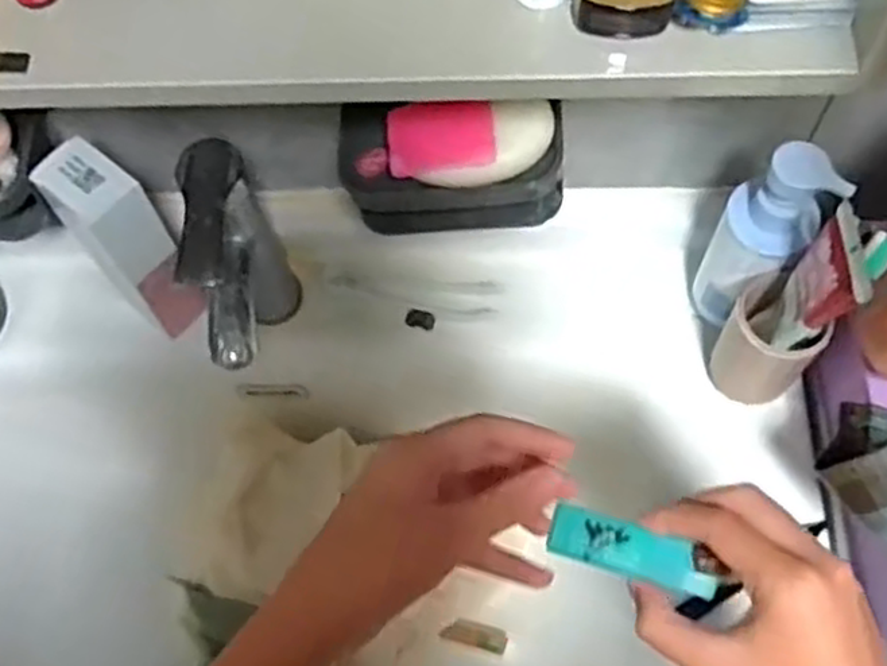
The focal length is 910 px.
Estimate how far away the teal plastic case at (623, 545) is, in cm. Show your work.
Edges: (549, 525), (721, 579)
Actual size ≈ 8.0 cm
Size in the image = √((721 - 549)² + (579 - 525)²) = 180 px
Depth = focal length × actual size / size in the image = 910 × 8.0 / 180 = 40.4 cm
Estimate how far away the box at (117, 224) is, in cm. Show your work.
Edges: (54, 148), (198, 317)
Actual size ≈ 15.1 cm
Size in the image = √((198 - 54)² + (317 - 148)²) = 222 px
Depth = focal length × actual size / size in the image = 910 × 15.1 / 222 = 61.9 cm
